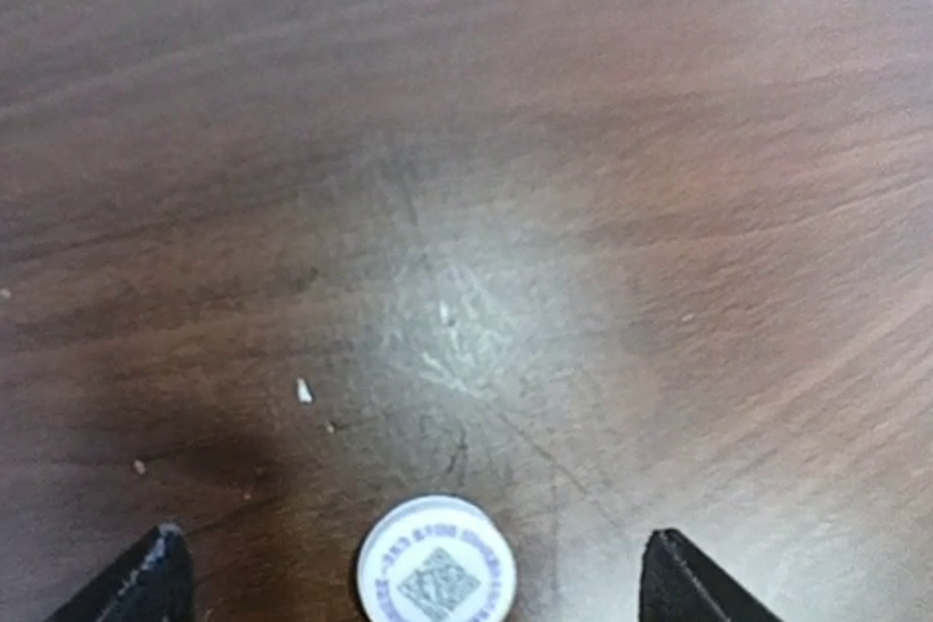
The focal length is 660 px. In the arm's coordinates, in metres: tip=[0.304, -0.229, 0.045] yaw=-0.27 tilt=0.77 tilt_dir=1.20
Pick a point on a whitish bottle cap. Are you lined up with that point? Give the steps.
Whitish bottle cap: pixel (434, 561)
Going straight down, the gripper lands at: (403, 545)
Gap right in the picture ≈ 0.006 m
Gap up in the picture ≈ -0.003 m
Picture right, in the arm's axes = (cos(yaw), sin(yaw)) = (cos(-0.27), sin(-0.27)) = (0.964, -0.267)
Picture up, in the arm's axes = (-sin(yaw), cos(yaw)) = (0.267, 0.964)
Move = gap right * picture right + gap up * picture up = 0.006 * (0.964, -0.267) + (-0.003) * (0.267, 0.964) = (0.005, -0.004) m
New position = tip + move = (0.304, -0.229) + (0.005, -0.004) = (0.309, -0.233) m
Length of the move = sqrt(0.005^2 + (-0.004)^2) = 0.006 m
Lined up (within 0.02 m)? 0.006 < 0.02, so yes
